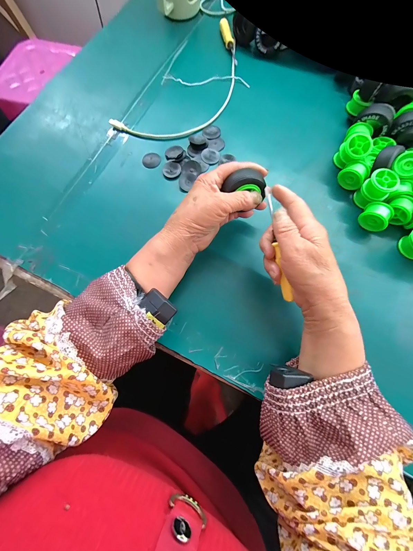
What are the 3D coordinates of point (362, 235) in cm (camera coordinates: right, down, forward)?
(21.5, -5.4, 32.3)

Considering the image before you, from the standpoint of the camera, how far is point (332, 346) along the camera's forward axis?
20.7 cm

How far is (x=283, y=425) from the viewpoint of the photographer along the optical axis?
195mm

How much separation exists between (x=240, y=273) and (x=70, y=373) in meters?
0.219

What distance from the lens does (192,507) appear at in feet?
0.604

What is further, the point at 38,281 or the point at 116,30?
the point at 116,30

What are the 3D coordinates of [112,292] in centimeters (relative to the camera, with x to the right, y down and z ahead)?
(-9.0, 1.7, 22.7)

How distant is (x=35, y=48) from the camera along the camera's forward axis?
74.6 centimetres

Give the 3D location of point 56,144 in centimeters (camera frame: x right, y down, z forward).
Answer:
(-23.1, -20.0, 36.1)

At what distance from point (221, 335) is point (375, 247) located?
0.241m

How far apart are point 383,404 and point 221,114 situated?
0.430 metres

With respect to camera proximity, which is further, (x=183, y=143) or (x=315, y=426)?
(x=183, y=143)

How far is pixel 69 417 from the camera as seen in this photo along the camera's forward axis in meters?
0.205

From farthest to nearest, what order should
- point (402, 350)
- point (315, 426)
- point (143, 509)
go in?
point (402, 350)
point (315, 426)
point (143, 509)

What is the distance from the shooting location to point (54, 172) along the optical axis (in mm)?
345

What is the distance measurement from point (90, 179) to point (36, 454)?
1.076 ft

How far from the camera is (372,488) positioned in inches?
7.10

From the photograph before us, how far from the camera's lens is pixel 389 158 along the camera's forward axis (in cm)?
30.2

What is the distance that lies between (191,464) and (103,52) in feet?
2.129

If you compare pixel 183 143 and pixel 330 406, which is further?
pixel 183 143

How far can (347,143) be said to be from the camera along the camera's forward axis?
31.6 cm

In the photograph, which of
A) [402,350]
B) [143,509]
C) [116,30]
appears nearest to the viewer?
[143,509]

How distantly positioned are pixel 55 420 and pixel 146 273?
14.5 centimetres
